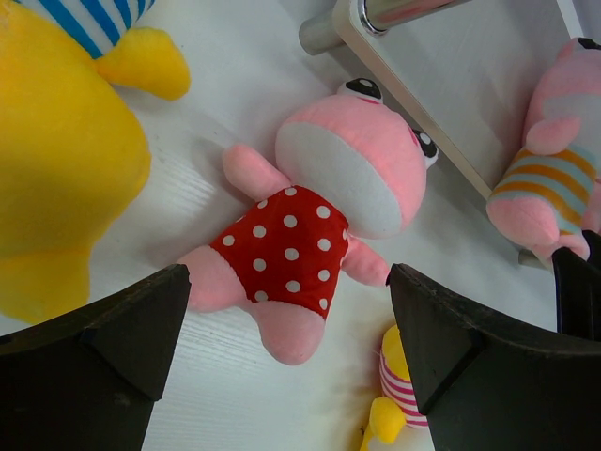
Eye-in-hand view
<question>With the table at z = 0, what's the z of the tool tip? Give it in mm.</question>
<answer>118 millimetres</answer>
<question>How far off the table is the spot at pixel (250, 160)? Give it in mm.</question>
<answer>29 millimetres</answer>
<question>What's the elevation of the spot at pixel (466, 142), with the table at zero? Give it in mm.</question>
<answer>65 millimetres</answer>
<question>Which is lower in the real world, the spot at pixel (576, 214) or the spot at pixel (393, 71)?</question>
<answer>the spot at pixel (393, 71)</answer>
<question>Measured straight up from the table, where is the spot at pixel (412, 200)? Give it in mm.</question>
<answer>94 millimetres</answer>
